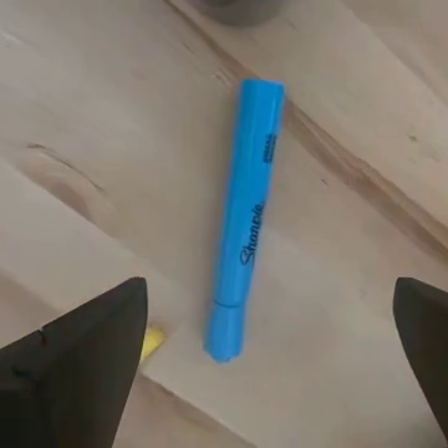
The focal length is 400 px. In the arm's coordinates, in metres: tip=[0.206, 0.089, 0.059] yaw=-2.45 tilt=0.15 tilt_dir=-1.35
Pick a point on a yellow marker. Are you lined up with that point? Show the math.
Yellow marker: at (154, 335)
Spot straight below the gripper: (251, 239)
Error right in the picture: about -0.042 m
Error up in the picture: about -0.048 m
Picture right, in the arm's axes = (cos(yaw), sin(yaw)) = (cos(-2.45), sin(-2.45)) = (-0.770, -0.638)
Picture up, in the arm's axes = (-sin(yaw), cos(yaw)) = (0.638, -0.770)
Move = error right * picture right + error up * picture up = -0.042 * (-0.770, -0.638) + (-0.048) * (0.638, -0.770) = (0.002, 0.064) m
New position = tip + move = (0.206, 0.089) + (0.002, 0.064) = (0.208, 0.153) m
Length of the move = sqrt(0.002^2 + 0.064^2) = 0.064 m
Lined up (within 0.02 m)? 0.064 >= 0.02, so no
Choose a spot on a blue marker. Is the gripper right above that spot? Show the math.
Blue marker: at (261, 97)
Spot straight below the gripper: (251, 239)
Error right in the picture: about 0.004 m
Error up in the picture: about 0.056 m
Picture right, in the arm's axes = (cos(yaw), sin(yaw)) = (cos(-2.45), sin(-2.45)) = (-0.770, -0.638)
Picture up, in the arm's axes = (-sin(yaw), cos(yaw)) = (0.638, -0.770)
Move = error right * picture right + error up * picture up = 0.004 * (-0.770, -0.638) + 0.056 * (0.638, -0.770) = (0.033, -0.046) m
New position = tip + move = (0.206, 0.089) + (0.033, -0.046) = (0.239, 0.043) m
Length of the move = sqrt(0.033^2 + (-0.046)^2) = 0.057 m
Lined up (within 0.02 m)? 0.057 >= 0.02, so no
